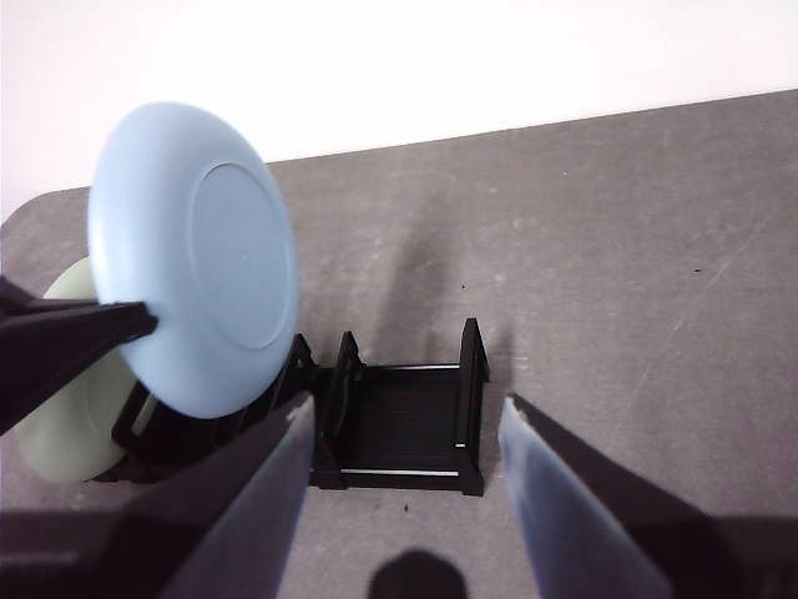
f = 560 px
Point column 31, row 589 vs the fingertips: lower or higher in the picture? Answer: lower
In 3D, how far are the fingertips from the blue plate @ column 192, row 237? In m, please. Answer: approx. 0.202 m
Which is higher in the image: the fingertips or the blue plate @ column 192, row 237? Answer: the blue plate @ column 192, row 237
